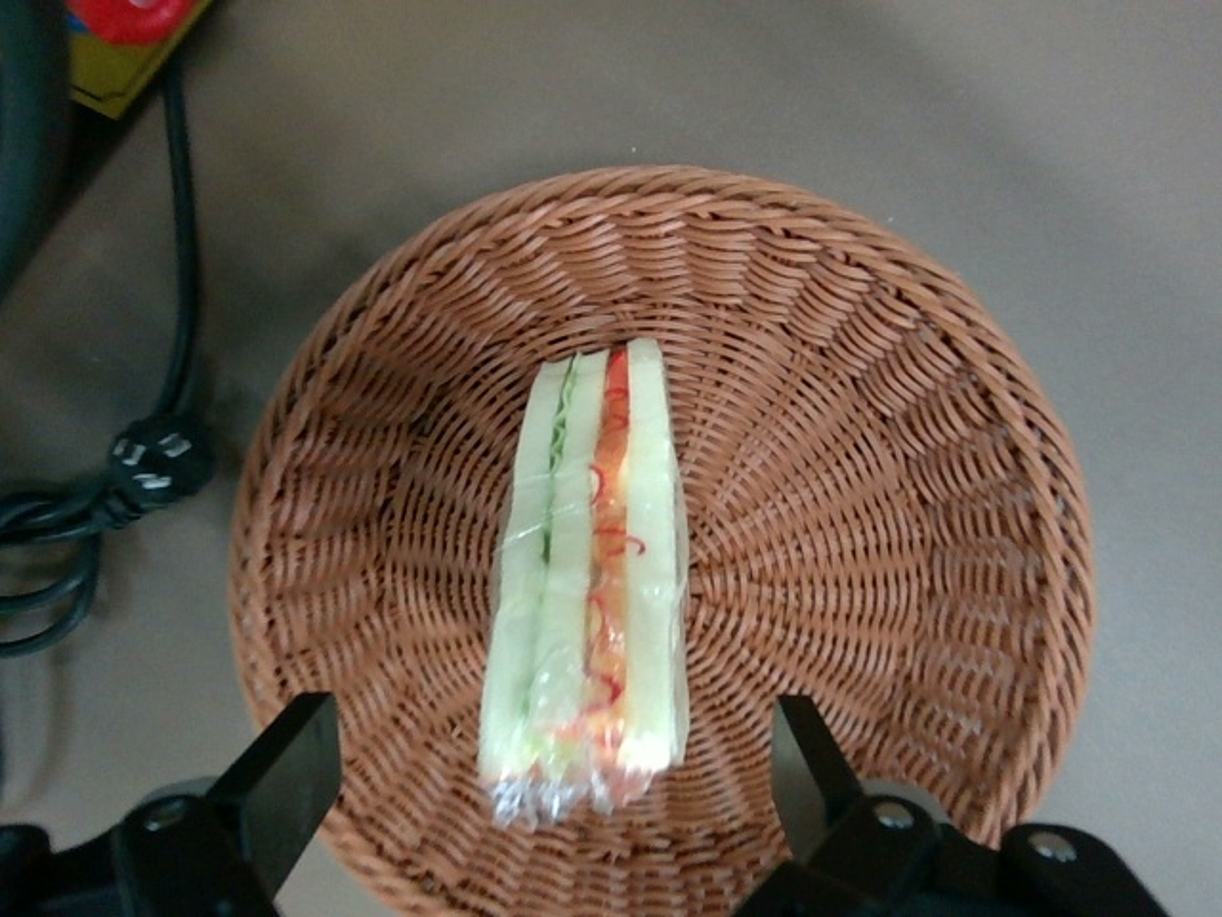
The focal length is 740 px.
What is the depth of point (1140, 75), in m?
0.27
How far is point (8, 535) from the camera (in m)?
0.31
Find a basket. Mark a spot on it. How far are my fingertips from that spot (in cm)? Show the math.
Where the fingertips would meet: at (561, 705), depth: about 16.3 cm
Basket: at (860, 459), depth: about 27.7 cm
Forward = object depth - fingertip depth = 27.7 - 16.3 = 11.4 cm
Right of the fingertips: about 10.4 cm
Down from the fingertips: about -5.6 cm
Total distance = sqrt(forward^2 + right^2 + down^2) = sqrt(11.4^2 + 10.4^2 + (-5.6)^2) = 16.4 cm
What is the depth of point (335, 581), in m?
0.28
